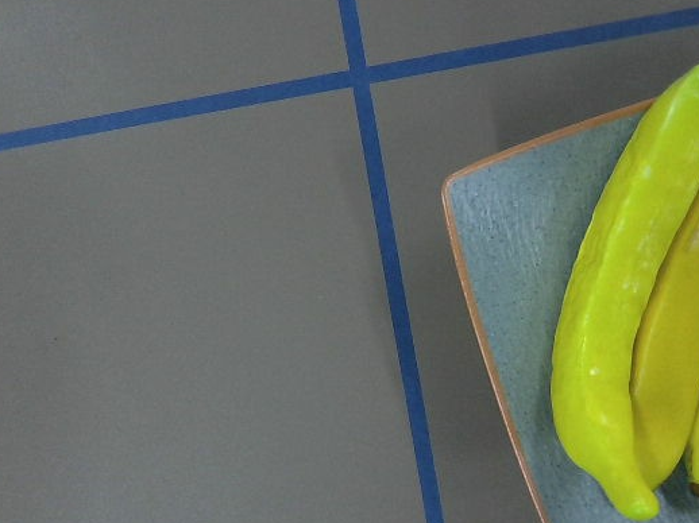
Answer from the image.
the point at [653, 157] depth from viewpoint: 27.8 cm.
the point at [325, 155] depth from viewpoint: 37.2 cm.
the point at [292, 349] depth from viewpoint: 38.0 cm.
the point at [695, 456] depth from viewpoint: 29.8 cm.
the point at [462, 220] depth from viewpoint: 30.5 cm.
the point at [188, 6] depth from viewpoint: 37.3 cm.
